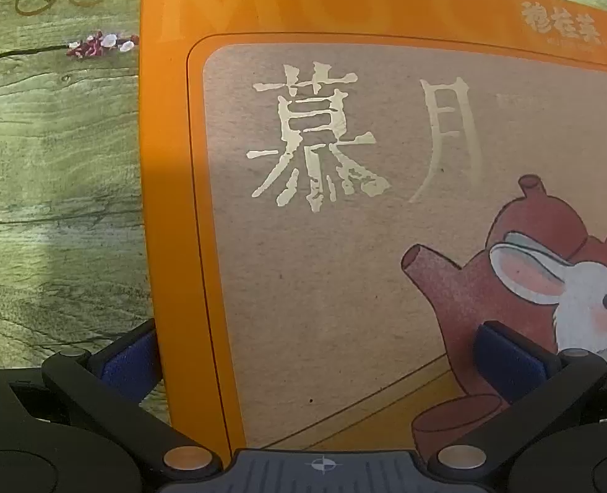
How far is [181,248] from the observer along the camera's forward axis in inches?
4.93

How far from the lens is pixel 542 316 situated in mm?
143

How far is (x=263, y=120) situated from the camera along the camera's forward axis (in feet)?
0.45

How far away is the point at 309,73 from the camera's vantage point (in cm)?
14.2

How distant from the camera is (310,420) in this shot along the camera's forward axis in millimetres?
124

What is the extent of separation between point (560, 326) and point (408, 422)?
6.4 centimetres

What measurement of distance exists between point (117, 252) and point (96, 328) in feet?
0.12

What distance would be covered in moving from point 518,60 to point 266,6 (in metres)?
0.10

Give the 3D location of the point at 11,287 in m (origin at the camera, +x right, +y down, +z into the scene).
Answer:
(-0.137, 0.021, 0.188)

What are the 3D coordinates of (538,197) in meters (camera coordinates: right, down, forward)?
(0.083, -0.017, 0.151)

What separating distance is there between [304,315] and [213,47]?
0.09m

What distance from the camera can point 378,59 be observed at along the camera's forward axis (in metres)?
0.15

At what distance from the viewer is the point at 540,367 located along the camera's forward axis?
0.10 meters

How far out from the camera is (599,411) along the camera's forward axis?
8.0cm

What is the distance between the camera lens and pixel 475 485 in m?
0.06

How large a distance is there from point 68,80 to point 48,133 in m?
0.03

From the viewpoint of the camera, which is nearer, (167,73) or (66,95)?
(167,73)

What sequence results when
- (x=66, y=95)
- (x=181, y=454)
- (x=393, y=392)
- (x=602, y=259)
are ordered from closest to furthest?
(x=181, y=454)
(x=393, y=392)
(x=602, y=259)
(x=66, y=95)

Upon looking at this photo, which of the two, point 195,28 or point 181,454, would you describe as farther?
point 195,28

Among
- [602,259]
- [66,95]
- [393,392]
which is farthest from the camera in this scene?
[66,95]

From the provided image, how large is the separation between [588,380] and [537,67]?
0.444ft

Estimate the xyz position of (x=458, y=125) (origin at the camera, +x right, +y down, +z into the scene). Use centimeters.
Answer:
(5.3, -4.1, 14.9)
